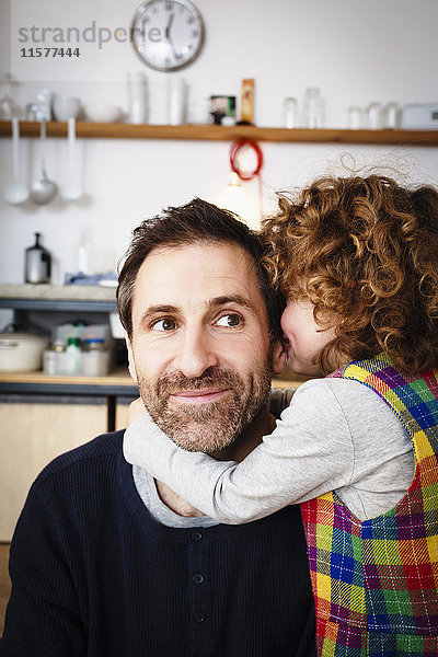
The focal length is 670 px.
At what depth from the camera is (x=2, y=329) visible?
3.98 metres

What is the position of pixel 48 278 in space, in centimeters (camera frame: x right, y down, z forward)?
(-101, -29, 396)

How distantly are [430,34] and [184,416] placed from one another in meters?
3.57

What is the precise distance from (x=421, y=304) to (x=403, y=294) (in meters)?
0.04

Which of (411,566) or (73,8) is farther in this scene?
(73,8)

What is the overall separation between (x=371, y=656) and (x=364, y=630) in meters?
0.04

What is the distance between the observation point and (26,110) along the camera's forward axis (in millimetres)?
3941

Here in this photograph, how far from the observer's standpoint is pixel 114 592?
1.25m

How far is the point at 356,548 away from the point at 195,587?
0.30 metres

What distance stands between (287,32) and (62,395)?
2501 mm

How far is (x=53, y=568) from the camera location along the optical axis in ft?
4.11

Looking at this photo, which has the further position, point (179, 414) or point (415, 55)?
point (415, 55)

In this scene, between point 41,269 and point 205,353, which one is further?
point 41,269

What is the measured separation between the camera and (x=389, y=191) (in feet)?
4.15

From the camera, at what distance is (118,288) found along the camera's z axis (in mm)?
1424

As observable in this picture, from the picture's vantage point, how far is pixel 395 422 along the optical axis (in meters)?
1.09

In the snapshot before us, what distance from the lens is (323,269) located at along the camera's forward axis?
1237 mm

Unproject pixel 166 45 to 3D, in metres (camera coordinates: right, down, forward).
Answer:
(-0.31, -1.67, 3.96)

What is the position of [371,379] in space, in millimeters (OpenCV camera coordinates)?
(254, 85, 1114)

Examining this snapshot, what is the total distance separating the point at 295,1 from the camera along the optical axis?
3969 mm

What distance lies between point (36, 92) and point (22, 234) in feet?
2.80
